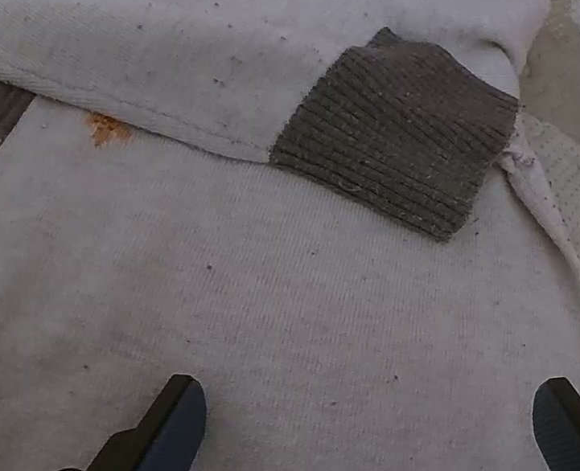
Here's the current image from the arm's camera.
Pixel (301, 206) is how far from pixel (17, 246)? Measure in inches. Answer in JSON.
Answer:
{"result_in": 3.5}
depth from camera for pixel (304, 314)
Measure in inches. Answer in JSON.
Answer:
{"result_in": 5.4}
How much more depth does pixel (183, 194) have than pixel (14, 370)? Measure in inches. Answer in JSON.
Answer:
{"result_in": 1.4}
Determine the distance from pixel (183, 194) to pixel (541, 468). Measure in inches. Answer in JSON.
Answer:
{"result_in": 5.4}
What's the distance to pixel (296, 407) from the camera position? Measure in inches. Answer in JSON.
Answer:
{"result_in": 4.9}
When you look at this picture and think about how far things are from the camera, which would you say is nearer, pixel (17, 246) or pixel (301, 206)? Answer in JSON.
Answer:
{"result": "pixel (17, 246)"}
Could you estimate how far pixel (541, 468) is from the camera? Measure in inches. Answer in JSON.
Answer:
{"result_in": 4.8}
